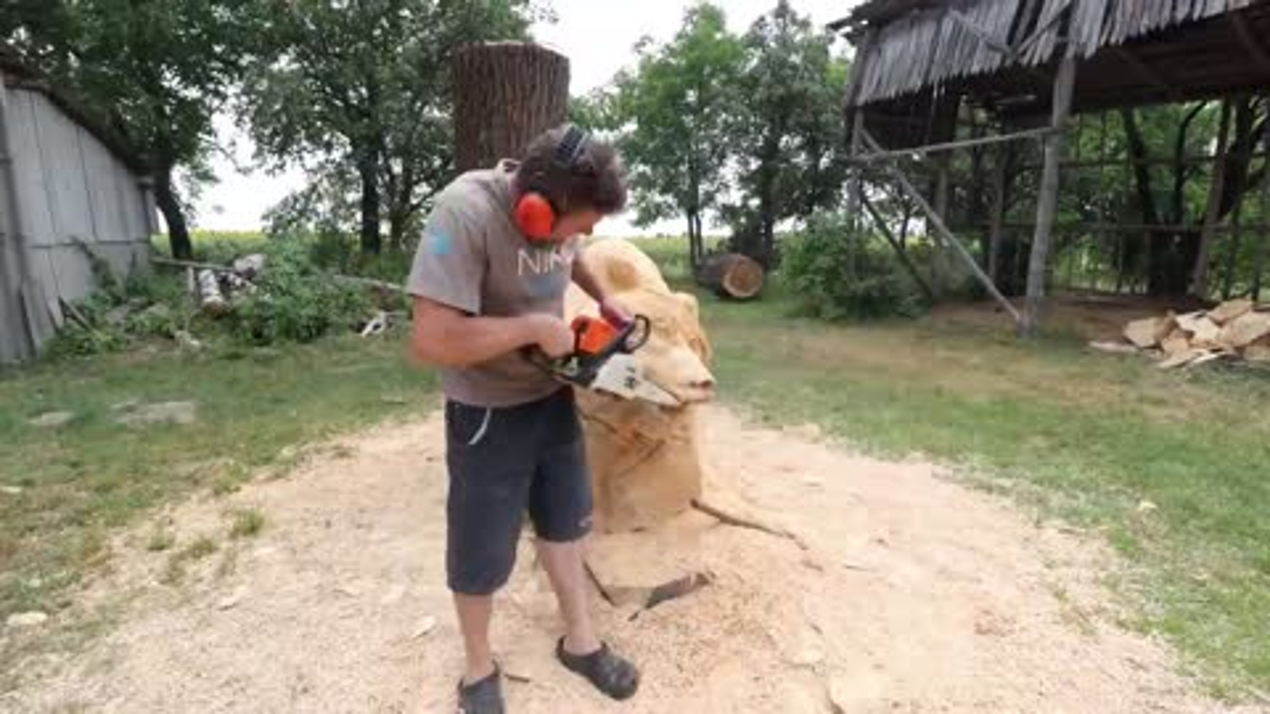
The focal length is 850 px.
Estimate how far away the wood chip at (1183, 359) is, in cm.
736.7
